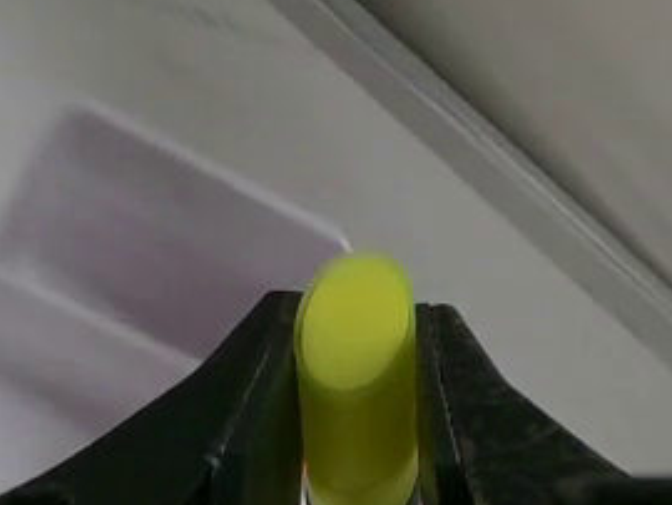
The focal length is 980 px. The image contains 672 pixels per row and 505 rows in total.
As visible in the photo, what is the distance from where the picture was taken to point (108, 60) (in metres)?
0.42

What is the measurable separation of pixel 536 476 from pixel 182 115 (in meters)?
0.37

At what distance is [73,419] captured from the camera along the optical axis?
0.36m

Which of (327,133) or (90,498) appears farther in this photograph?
(327,133)

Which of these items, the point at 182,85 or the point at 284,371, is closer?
the point at 284,371

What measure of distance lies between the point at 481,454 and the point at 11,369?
0.965ft

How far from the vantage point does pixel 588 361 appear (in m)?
0.47

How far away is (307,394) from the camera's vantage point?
0.10m

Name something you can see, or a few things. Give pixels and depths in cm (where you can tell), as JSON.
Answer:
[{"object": "box", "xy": [83, 287]}, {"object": "metal rail", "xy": [419, 88], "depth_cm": 49.5}, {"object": "marker", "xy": [359, 411], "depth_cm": 11.0}]

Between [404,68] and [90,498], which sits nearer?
[90,498]

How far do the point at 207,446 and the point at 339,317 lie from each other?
0.04 metres

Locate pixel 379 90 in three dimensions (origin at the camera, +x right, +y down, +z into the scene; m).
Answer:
(0.022, -0.080, 0.477)

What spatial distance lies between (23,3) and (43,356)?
0.17m

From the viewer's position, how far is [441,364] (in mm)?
110

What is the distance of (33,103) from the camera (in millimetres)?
407

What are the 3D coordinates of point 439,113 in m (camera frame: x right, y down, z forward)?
(0.053, -0.071, 0.494)

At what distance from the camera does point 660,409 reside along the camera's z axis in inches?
18.56

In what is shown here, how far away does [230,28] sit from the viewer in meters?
0.45
